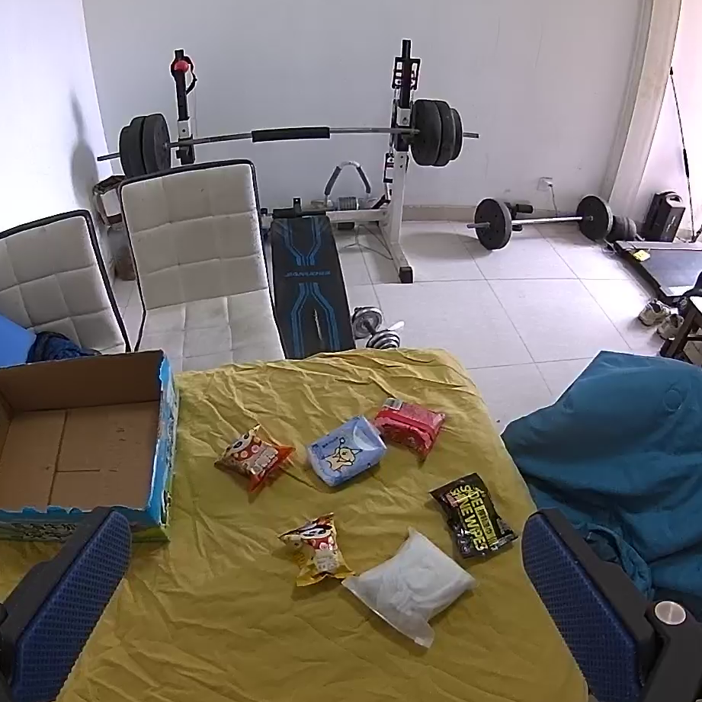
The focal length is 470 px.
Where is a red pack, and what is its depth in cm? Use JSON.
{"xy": [408, 427], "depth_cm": 64.3}
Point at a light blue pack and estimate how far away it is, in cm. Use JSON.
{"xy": [347, 450], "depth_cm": 61.8}
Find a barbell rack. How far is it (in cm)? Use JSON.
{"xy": [398, 202], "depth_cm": 212.8}
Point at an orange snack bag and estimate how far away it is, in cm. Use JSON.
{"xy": [254, 454], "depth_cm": 61.3}
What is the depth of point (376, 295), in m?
2.02
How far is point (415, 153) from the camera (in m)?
1.88
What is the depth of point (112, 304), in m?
1.17
